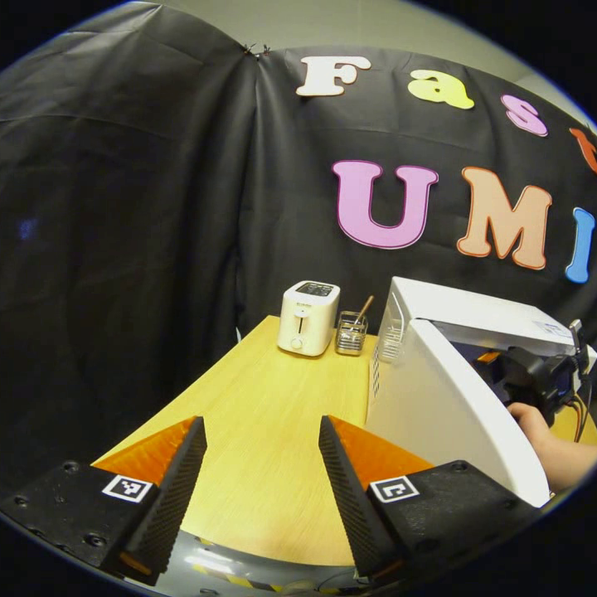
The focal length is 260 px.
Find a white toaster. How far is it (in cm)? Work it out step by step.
Pixel: (312, 297)
Edges: (280, 313), (333, 322)
Size in pixels = sqrt((333 - 280)^2 + (322 - 313)^2) = 54 px
True size: about 12.7 cm
Depth = focal length * true size / size in pixels = 260 * 12.7 / 54 = 61.1 cm
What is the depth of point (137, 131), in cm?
40.6
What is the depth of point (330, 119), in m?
0.629
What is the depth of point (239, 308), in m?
0.915
